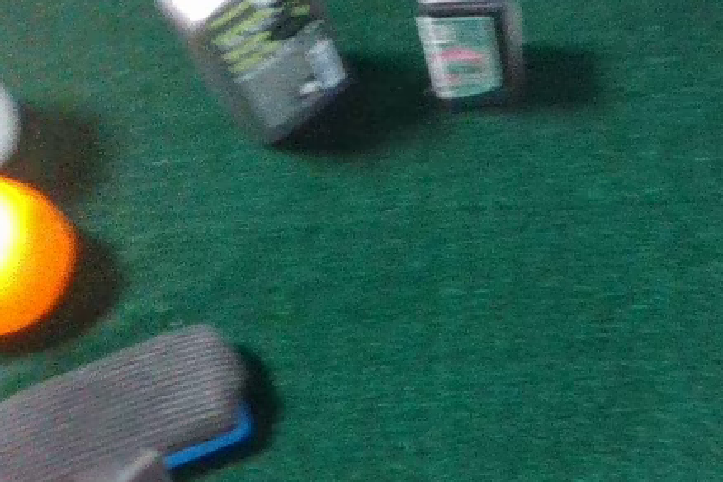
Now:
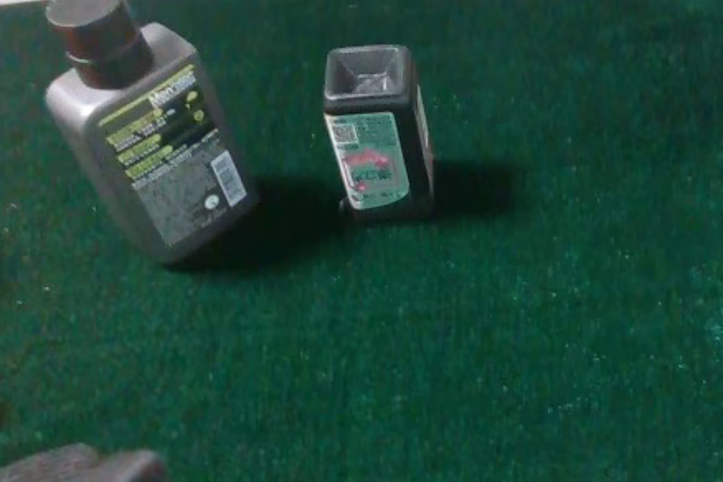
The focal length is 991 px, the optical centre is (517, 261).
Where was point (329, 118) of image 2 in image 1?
[427, 18]
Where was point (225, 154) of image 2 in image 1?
[323, 43]
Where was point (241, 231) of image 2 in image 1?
[337, 108]
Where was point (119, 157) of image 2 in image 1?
[226, 55]
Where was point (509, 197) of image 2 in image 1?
[590, 88]
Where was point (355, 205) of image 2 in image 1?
[445, 95]
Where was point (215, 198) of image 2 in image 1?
[313, 84]
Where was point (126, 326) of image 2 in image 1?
[236, 203]
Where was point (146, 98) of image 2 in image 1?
[251, 0]
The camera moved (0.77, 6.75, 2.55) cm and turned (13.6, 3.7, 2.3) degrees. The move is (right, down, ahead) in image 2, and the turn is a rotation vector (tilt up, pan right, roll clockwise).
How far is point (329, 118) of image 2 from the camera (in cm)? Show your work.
Same point in image 1: (427, 18)
Lens distortion: small
With the camera's turn undone = (427, 18) rotated by (-13.6, -3.7, -2.3) degrees = (360, 262)
Parallax in y = 262 − 118 = 144 px
Pixels from centre = 262 − 261 = 1 px
Depth = (focal length × move down − pixels from centre × move ahead) / parallax = (991 × 6.75 − 1 × 2.55) / 144 = (6689.25 − 2.55) / 144 = 6686.7 / 144 = 46.4 cm
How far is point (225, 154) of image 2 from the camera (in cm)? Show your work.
Same point in image 1: (323, 43)
Lens distortion: small
With the camera's turn undone = (323, 43) rotated by (-13.6, -3.7, -2.3) degrees = (257, 289)
Parallax in y = 289 − 154 = 135 px
Pixels from centre = 289 − 261 = 28 px
Depth = (focal length × move down − pixels from centre × move ahead) / parallax = (991 × 6.75 − 28 × 2.55) / 135 = (6689.25 − 71.4) / 135 = 6617.85 / 135 = 49.0 cm
